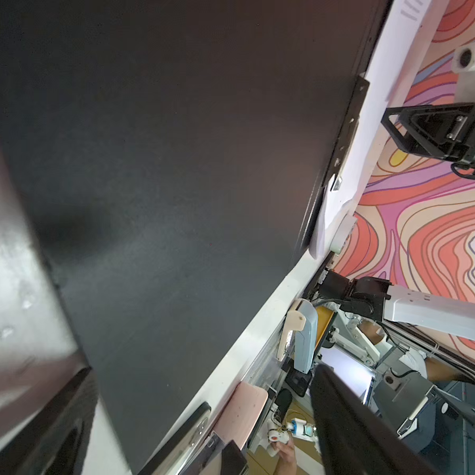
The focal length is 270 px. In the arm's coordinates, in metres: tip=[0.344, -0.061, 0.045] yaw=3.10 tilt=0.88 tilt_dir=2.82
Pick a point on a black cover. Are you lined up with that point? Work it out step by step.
Black cover: at (165, 113)
Where the gripper would land, going straight down: (140, 333)
Offset right in the image ≈ 0.019 m
Offset up in the image ≈ 0.078 m
Image right, in the arm's axes = (cos(yaw), sin(yaw)) = (cos(3.10), sin(3.10)) = (-0.999, 0.042)
Image up, in the arm's axes = (-sin(yaw), cos(yaw)) = (-0.042, -0.999)
Move = offset right · image right + offset up · image up = 0.019 · (-0.999, 0.042) + 0.078 · (-0.042, -0.999) = (-0.022, -0.077) m
Target = tip + move = (0.344, -0.061) + (-0.022, -0.077) = (0.322, -0.138) m
Distance to move = √((-0.022)² + (-0.077)²) = 0.080 m
Lined up (within 0.02 m)? 0.080 ≥ 0.02, so no
